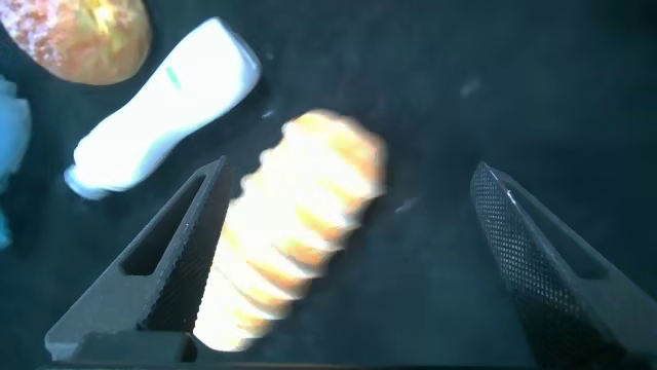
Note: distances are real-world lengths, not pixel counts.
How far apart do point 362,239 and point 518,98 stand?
0.11 metres

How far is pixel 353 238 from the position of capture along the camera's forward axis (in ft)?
0.63

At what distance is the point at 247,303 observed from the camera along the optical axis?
171 millimetres

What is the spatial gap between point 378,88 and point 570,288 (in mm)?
141

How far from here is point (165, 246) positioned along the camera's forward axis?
88mm

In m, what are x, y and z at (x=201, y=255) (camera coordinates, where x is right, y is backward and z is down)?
(-0.037, -0.099, 0.020)

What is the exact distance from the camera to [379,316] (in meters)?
0.19

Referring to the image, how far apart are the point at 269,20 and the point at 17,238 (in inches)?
10.01

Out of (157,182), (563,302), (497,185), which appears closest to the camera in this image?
(563,302)

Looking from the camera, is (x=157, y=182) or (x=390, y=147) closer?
(x=390, y=147)

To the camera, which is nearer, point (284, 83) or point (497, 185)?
point (497, 185)

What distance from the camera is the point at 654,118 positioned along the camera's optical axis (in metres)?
0.16

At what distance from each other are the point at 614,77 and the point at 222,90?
198mm

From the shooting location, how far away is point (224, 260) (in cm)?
17.4

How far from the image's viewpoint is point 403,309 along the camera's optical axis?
0.18 meters

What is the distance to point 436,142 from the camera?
18.1 cm

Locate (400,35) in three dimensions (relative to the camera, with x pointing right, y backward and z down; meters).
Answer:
(0.042, -0.186, -0.086)

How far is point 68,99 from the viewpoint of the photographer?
24.7cm

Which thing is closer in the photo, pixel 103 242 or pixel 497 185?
pixel 497 185

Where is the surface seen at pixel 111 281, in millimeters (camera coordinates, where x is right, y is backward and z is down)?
(-49, -76, 21)

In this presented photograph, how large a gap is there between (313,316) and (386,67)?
0.494 ft

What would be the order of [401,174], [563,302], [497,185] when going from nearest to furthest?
[563,302] < [497,185] < [401,174]

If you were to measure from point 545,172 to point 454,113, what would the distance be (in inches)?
2.14
